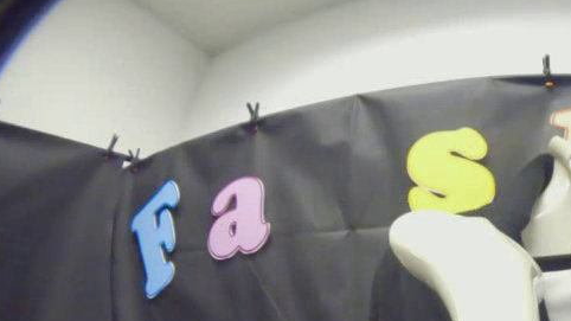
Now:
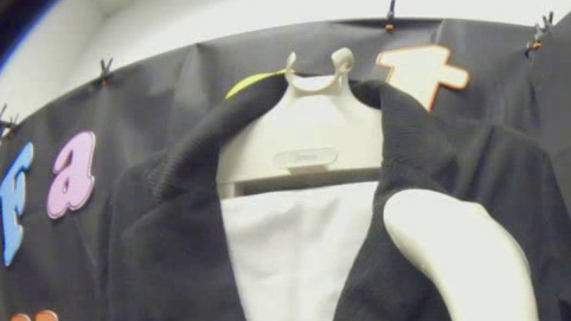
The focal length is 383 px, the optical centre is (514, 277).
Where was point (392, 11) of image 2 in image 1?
[548, 67]
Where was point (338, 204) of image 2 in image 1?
out of view
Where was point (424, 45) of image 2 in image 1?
out of view
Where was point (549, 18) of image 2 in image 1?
out of view
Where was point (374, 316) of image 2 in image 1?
out of view
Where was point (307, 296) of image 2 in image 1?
out of view
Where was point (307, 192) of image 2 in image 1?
out of view
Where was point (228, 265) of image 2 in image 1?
out of view
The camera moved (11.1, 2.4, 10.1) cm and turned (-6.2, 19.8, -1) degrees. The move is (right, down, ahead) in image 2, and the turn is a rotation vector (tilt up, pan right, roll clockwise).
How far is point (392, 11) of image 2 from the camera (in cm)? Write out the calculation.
Match in image 1: (548, 67)
Lens distortion: too large to triangulate
Depth by eye ≈ 66.3 cm
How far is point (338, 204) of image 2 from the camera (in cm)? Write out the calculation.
Match in image 1: out of view, so can't triangulate
Depth by eye ≈ 23.1 cm
